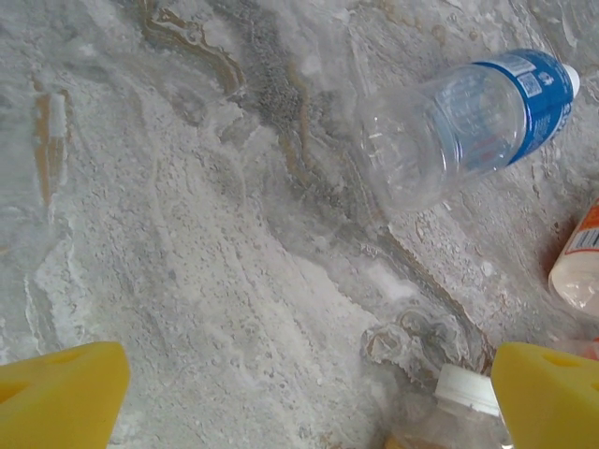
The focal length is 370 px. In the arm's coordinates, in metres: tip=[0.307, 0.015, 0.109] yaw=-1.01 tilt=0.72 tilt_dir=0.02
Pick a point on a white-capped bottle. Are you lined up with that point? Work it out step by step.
White-capped bottle: pixel (459, 407)
Where the gripper would land if lowered straight down: (228, 324)
Error right in the picture ≈ 0.107 m
Error up in the picture ≈ -0.041 m
Picture right, in the arm's axes = (cos(yaw), sin(yaw)) = (cos(-1.01), sin(-1.01)) = (0.532, -0.847)
Picture up, in the arm's axes = (-sin(yaw), cos(yaw)) = (0.847, 0.532)
Move = error right × picture right + error up × picture up = 0.107 × (0.532, -0.847) + (-0.041) × (0.847, 0.532) = (0.022, -0.112) m
Goal = tip + move = (0.307, 0.015) + (0.022, -0.112) = (0.329, -0.097) m
Length of the move = √(0.022² + (-0.112)²) = 0.114 m
Lined up (within 0.02 m)? 0.114 ≥ 0.02, so no
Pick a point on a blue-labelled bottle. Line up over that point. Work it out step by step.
Blue-labelled bottle: pixel (468, 116)
Where the gripper would land if lowered straight down: (228, 324)
Error right in the picture ≈ 0.099 m
Error up in the picture ≈ 0.099 m
Picture right, in the arm's axes = (cos(yaw), sin(yaw)) = (cos(-1.01), sin(-1.01)) = (0.532, -0.847)
Picture up, in the arm's axes = (-sin(yaw), cos(yaw)) = (0.847, 0.532)
Move = error right × picture right + error up × picture up = 0.099 × (0.532, -0.847) + 0.099 × (0.847, 0.532) = (0.137, -0.031) m
Goal = tip + move = (0.307, 0.015) + (0.137, -0.031) = (0.444, -0.016) m
Length of the move = √(0.137² + (-0.031)²) = 0.140 m
Lined up before the move (within 0.02 m)? 0.140 ≥ 0.02, so no
